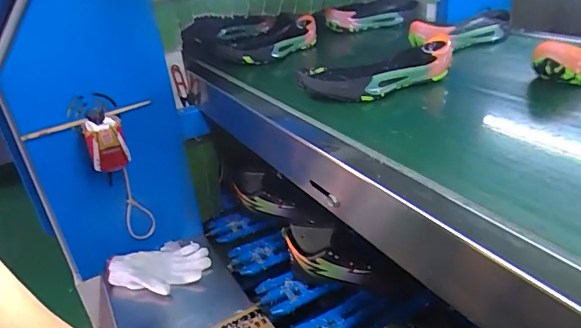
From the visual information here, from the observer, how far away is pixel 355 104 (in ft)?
2.12

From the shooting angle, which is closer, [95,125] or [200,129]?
[95,125]

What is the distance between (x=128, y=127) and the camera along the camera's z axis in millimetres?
868

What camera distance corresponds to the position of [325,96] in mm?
644

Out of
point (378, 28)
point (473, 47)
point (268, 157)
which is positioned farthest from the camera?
point (378, 28)

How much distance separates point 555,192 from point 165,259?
76.0 cm

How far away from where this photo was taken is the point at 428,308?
2.562 feet

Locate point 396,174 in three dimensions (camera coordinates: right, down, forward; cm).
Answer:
(11.1, 1.1, 43.9)

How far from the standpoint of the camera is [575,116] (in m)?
0.55

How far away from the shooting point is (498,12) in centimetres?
96.5

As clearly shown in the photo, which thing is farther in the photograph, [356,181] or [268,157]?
[268,157]

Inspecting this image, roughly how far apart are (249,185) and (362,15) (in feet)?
1.84

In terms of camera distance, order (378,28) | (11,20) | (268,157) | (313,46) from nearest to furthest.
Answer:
(268,157) → (11,20) → (313,46) → (378,28)

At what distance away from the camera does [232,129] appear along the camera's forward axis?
2.462 feet

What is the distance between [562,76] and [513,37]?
11.89 inches

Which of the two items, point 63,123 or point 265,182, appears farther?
point 265,182

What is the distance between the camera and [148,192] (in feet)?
3.05

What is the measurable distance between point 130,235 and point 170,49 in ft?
1.34

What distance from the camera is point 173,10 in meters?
0.86

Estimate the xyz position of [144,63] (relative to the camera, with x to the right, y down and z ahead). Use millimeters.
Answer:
(-284, -195, 821)

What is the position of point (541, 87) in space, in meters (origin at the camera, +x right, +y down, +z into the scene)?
(0.382, -0.116, 0.641)

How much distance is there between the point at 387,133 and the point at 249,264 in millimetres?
528

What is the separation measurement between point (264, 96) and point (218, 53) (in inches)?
12.48
